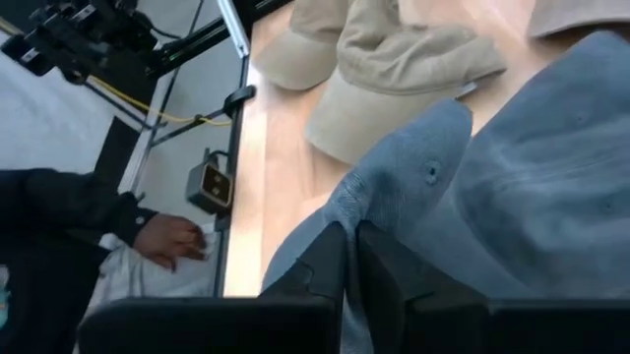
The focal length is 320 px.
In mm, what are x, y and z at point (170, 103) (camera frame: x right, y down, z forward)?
(-1111, -573, 2409)

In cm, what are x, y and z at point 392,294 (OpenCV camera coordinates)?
(1.6, 2.4, 6.7)

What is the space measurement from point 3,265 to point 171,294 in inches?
11.41

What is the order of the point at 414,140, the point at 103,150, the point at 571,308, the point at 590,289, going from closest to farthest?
the point at 571,308 < the point at 414,140 < the point at 590,289 < the point at 103,150

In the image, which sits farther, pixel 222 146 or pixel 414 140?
pixel 222 146

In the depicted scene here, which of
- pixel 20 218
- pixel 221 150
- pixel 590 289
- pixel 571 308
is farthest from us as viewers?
pixel 20 218

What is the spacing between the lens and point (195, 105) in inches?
86.57

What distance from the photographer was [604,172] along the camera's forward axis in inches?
6.66

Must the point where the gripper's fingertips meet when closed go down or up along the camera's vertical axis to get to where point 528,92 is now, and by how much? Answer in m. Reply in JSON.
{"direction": "up", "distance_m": 0.075}

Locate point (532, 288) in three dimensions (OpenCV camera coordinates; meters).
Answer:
(0.120, 0.061, 0.178)

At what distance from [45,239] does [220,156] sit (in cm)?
47.3

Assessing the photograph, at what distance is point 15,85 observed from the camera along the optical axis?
1.624 metres

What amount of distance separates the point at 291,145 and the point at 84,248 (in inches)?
21.56

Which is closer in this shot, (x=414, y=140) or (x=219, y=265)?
(x=414, y=140)

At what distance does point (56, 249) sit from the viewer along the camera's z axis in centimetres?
61.9

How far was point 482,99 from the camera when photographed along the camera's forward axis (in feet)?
0.980

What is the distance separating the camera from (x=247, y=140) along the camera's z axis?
17.39 inches

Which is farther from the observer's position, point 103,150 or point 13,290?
point 103,150

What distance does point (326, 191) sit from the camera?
32.8 cm

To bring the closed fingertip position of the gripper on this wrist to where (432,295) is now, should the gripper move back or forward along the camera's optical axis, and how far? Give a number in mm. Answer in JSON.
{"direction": "back", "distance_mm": 50}

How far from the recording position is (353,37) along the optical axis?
0.335 m

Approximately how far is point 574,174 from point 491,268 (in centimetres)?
7.0

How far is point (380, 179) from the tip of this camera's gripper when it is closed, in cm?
2.2

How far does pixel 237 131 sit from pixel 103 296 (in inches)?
17.03

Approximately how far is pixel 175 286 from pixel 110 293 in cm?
12.7

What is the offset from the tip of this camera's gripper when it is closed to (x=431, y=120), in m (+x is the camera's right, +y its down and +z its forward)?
(0.033, -0.041, 0.013)

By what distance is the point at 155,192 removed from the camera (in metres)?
1.759
